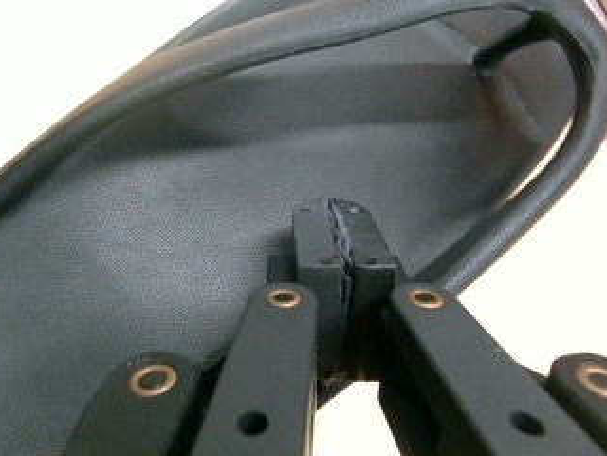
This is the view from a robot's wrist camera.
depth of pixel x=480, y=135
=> 17.6 cm.
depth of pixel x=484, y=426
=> 4.9 cm.
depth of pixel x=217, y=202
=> 13.6 cm.
